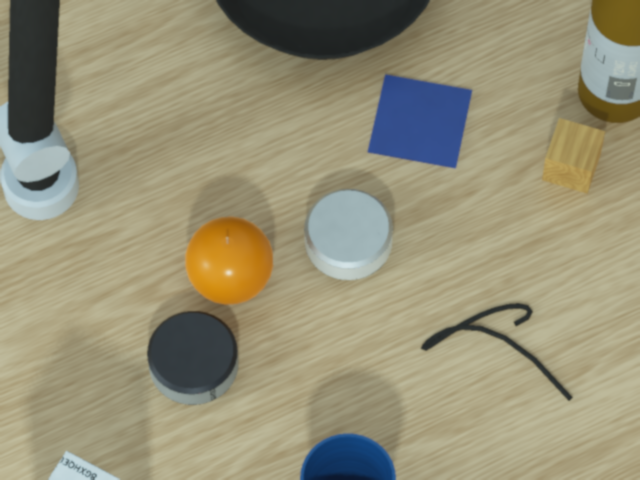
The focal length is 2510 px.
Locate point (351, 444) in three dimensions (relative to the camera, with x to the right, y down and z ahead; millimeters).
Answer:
(28, 183, 2249)

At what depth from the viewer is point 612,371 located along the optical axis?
2.370 metres

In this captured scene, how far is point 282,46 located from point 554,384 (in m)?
0.451

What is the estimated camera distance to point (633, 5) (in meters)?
2.304

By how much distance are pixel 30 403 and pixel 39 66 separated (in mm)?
338

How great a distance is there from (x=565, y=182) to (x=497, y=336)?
0.579 feet

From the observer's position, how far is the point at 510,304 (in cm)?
239.5

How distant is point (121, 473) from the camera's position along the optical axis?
2.330 m

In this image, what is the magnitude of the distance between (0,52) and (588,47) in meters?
0.593

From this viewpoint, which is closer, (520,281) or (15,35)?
(15,35)

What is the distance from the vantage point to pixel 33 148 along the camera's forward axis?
2.332m

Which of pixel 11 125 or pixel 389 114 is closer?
pixel 11 125

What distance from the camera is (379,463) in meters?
2.250

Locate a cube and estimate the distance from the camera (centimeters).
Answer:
[573,155], 241.8 centimeters

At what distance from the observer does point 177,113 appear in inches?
98.26

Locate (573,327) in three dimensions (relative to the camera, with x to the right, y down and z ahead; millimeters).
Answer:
(242, 83, 2390)

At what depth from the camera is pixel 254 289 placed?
2.361m

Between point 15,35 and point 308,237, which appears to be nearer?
point 15,35
